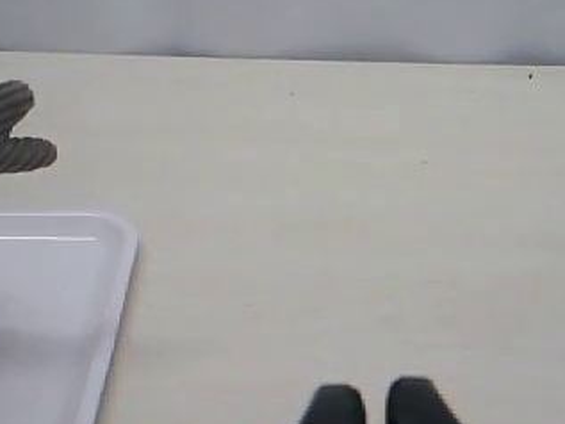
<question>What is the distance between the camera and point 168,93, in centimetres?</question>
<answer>68.7 centimetres</answer>
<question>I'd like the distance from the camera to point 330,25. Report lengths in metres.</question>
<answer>0.733 metres</answer>
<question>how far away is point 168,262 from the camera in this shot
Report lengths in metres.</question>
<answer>0.490 metres</answer>
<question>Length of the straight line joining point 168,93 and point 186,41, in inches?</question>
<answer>3.5 inches</answer>
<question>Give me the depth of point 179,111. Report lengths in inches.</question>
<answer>25.9 inches</answer>
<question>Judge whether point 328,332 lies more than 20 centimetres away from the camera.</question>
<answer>Yes</answer>
